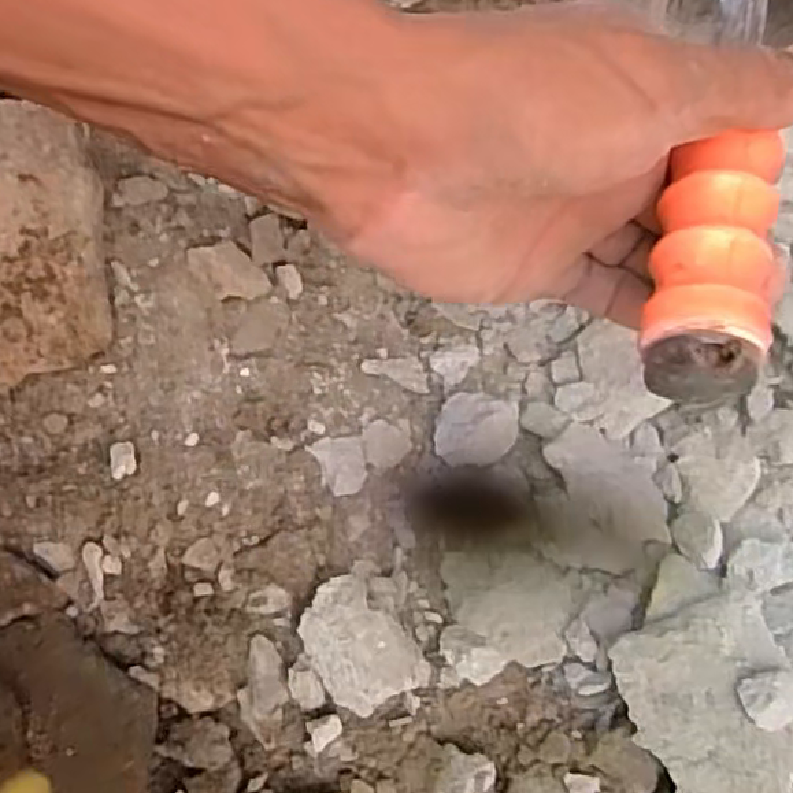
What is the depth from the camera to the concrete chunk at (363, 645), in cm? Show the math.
Edges: (329, 579), (386, 704)
Actual span across the line of sight ≈ 5.5 cm
Span in pixels = sqrt((386 - 329)^2 + (704 - 579)^2) = 137 px
Focal length ≈ 890 px
Depth = focal length * actual span / span in pixels = 890 * 5.5 / 137 = 35.7 cm
